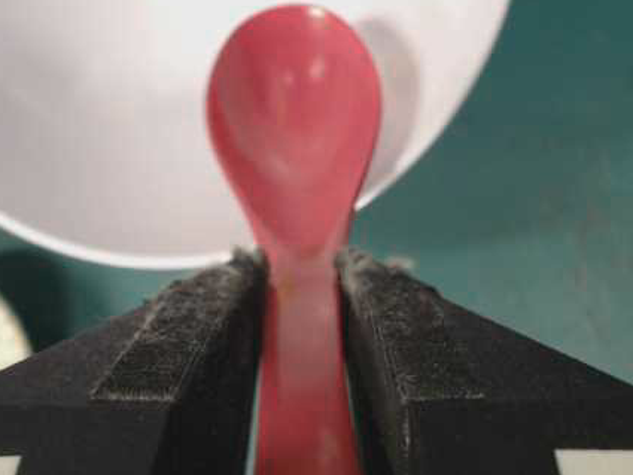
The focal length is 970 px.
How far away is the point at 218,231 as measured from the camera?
222 millimetres

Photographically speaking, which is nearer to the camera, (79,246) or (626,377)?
(79,246)

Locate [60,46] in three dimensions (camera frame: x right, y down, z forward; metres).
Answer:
(-0.068, -0.050, 0.256)

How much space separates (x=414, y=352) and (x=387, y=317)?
14mm

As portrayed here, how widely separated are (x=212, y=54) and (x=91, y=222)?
0.061 meters

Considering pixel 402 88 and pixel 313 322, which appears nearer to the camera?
pixel 313 322

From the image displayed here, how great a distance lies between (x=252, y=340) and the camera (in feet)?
0.416

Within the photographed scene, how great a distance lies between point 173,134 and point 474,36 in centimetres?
8.5

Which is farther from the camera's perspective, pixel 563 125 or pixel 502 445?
pixel 563 125

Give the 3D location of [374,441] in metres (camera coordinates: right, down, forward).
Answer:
(0.007, 0.025, 0.117)

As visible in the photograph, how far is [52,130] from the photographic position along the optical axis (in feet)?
0.803

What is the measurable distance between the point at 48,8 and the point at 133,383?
190 mm

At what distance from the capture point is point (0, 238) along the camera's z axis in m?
0.296

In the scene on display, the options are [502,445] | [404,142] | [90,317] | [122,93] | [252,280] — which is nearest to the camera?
[502,445]

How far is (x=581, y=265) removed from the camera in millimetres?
275

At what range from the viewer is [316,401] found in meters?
0.123

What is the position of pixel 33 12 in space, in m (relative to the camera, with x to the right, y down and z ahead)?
(-0.074, -0.059, 0.254)

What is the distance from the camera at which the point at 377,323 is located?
111 millimetres

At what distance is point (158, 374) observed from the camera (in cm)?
9.3

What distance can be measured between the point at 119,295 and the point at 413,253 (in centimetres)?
9.0

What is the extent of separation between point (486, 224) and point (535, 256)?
0.055ft

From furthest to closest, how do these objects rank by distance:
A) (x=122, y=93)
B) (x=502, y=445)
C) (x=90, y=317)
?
1. (x=90, y=317)
2. (x=122, y=93)
3. (x=502, y=445)

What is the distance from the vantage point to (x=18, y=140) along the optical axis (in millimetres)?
237
